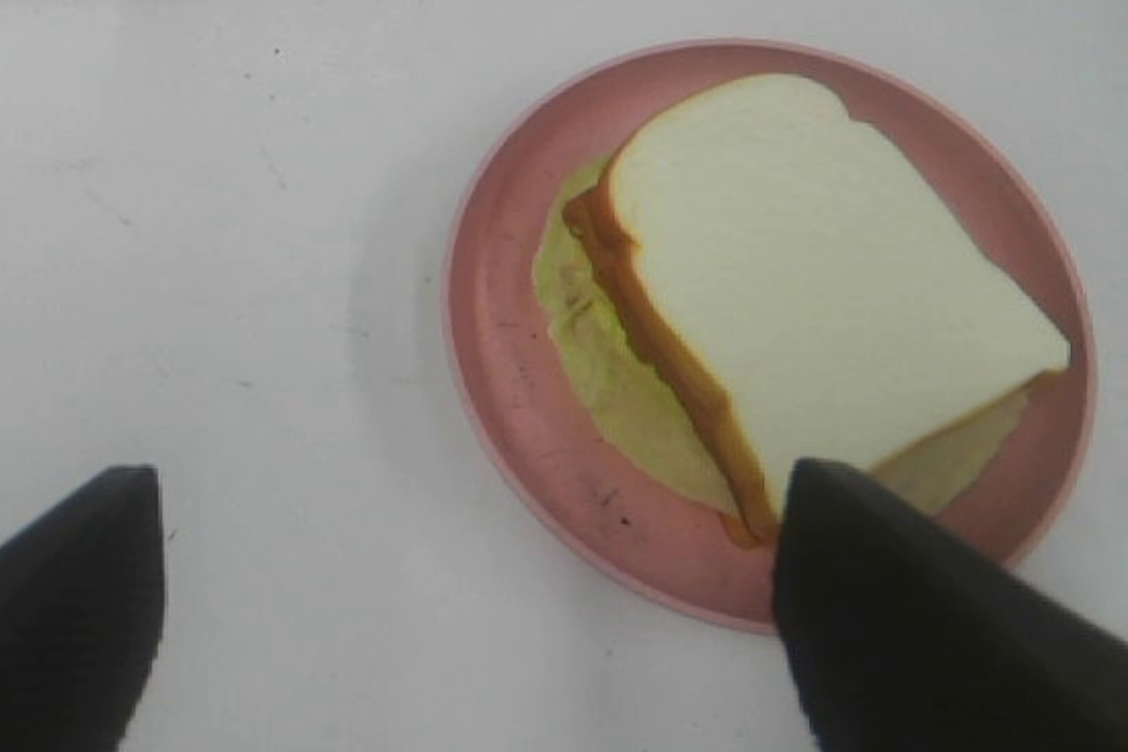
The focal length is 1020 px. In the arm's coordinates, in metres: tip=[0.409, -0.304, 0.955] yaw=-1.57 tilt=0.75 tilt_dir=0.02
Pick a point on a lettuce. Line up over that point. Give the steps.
Lettuce: at (580, 301)
Spot straight below the gripper: (465, 628)
Gap right in the image ≈ 0.038 m
Gap up in the image ≈ 0.100 m
Image right, in the arm's axes = (cos(yaw), sin(yaw)) = (cos(-1.57), sin(-1.57)) = (0.001, -1.000)
Image up, in the arm's axes = (-sin(yaw), cos(yaw)) = (1.000, 0.001)
Move = gap right × image right + gap up × image up = 0.038 × (0.001, -1.000) + 0.100 × (1.000, 0.001) = (0.100, -0.038) m
Goal = tip + move = (0.409, -0.304) + (0.100, -0.038) = (0.509, -0.342) m
Length of the move = √(0.100² + (-0.038)²) = 0.107 m
Lined up to begin with (within 0.02 m)? 0.107 ≥ 0.02, so no
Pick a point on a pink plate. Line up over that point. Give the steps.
Pink plate: at (494, 331)
Spot straight below the gripper: (465, 628)
Gap right in the image ≈ 0.010 m
Gap up in the image ≈ 0.096 m
Image right, in the arm's axes = (cos(yaw), sin(yaw)) = (cos(-1.57), sin(-1.57)) = (0.001, -1.000)
Image up, in the arm's axes = (-sin(yaw), cos(yaw)) = (1.000, 0.001)
Move = gap right × image right + gap up × image up = 0.010 × (0.001, -1.000) + 0.096 × (1.000, 0.001) = (0.096, -0.010) m
Goal = tip + move = (0.409, -0.304) + (0.096, -0.010) = (0.505, -0.314) m
Length of the move = √(0.096² + (-0.010)²) = 0.097 m
Lined up to begin with (within 0.02 m)? 0.097 ≥ 0.02, so no
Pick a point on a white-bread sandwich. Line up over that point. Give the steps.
White-bread sandwich: at (820, 288)
Spot straight below the gripper: (465, 628)
Gap right in the image ≈ 0.107 m
Gap up in the image ≈ 0.094 m
Image right, in the arm's axes = (cos(yaw), sin(yaw)) = (cos(-1.57), sin(-1.57)) = (0.001, -1.000)
Image up, in the arm's axes = (-sin(yaw), cos(yaw)) = (1.000, 0.001)
Move = gap right × image right + gap up × image up = 0.107 × (0.001, -1.000) + 0.094 × (1.000, 0.001) = (0.094, -0.107) m
Goal = tip + move = (0.409, -0.304) + (0.094, -0.107) = (0.503, -0.411) m
Length of the move = √(0.094² + (-0.107)²) = 0.142 m
Lined up to begin with (within 0.02 m)? 0.142 ≥ 0.02, so no
